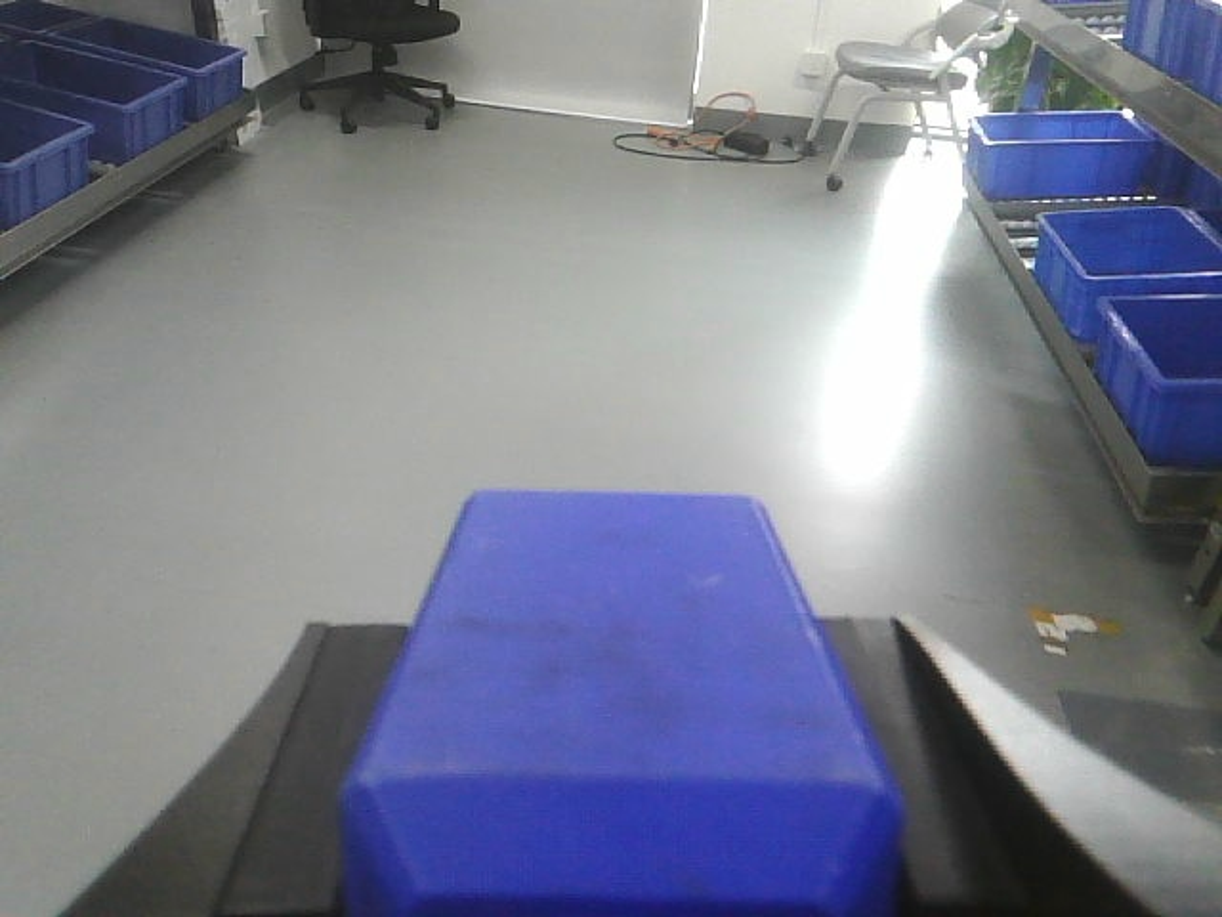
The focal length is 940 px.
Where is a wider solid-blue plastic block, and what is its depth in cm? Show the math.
Pixel: (617, 726)
Endpoints: (380, 703), (854, 703)
Size in pixels = 854 − 380 = 474 px
Physical size ≈ 3.9 cm
Distance = focal length × physical size ÷ size in pixels = 940 × 3.9 ÷ 474 = 7.7 cm
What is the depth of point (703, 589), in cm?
9.5
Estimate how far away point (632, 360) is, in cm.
228.2
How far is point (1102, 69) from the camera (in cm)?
207.8
